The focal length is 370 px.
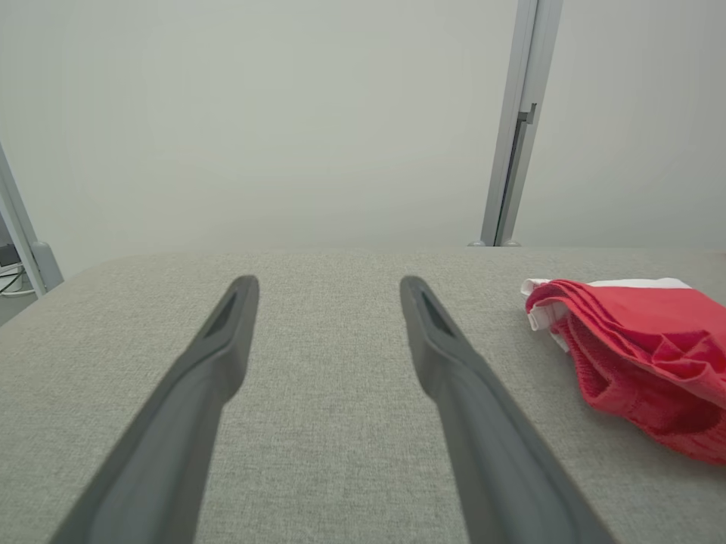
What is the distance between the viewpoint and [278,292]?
368 mm

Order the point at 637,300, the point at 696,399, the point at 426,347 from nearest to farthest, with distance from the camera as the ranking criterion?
the point at 426,347, the point at 696,399, the point at 637,300

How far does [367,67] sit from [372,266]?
15.83 inches

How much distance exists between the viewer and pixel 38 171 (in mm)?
720

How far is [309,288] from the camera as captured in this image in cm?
37.6

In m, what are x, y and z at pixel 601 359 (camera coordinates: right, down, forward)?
(0.139, 0.051, 0.223)

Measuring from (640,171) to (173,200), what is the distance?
3.038 feet

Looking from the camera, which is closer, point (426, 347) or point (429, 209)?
point (426, 347)

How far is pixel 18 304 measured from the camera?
104.2 centimetres

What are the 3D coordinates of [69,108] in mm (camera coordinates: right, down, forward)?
(-565, -317, 657)

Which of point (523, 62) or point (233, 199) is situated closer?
point (523, 62)

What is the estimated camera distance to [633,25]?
1.939 ft

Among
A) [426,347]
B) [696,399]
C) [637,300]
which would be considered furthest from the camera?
[637,300]

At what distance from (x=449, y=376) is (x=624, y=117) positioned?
0.798 m

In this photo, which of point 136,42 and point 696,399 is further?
point 136,42

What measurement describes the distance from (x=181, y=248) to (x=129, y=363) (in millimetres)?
589

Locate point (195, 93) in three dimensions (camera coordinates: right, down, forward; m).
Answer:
(-0.306, -0.327, 0.645)

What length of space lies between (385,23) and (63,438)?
674 millimetres

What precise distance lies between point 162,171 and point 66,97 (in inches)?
8.55

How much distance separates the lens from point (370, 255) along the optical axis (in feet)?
1.472

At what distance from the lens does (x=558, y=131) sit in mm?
679

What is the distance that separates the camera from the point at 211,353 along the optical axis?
75mm

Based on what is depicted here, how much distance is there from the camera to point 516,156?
71.4 cm
